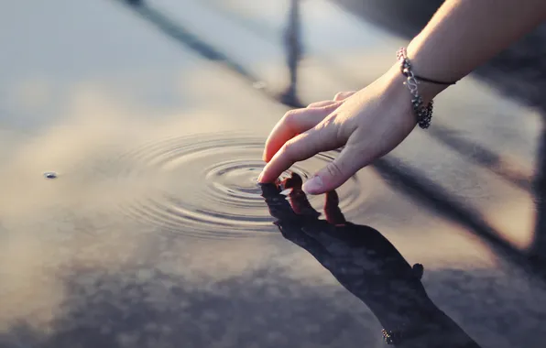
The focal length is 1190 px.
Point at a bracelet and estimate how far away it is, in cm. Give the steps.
Position in the image: (414, 91)
Edges: (399, 48), (427, 127)
Apparent size = sqrt((427 - 399)**2 + (127 - 48)**2) = 84 px
Physical size ~ 6.8 cm
Depth = focal length * physical size / apparent size = 1190 * 6.8 / 84 = 96.3 cm
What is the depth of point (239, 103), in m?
1.19
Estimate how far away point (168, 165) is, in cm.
103.2
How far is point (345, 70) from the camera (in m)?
1.29
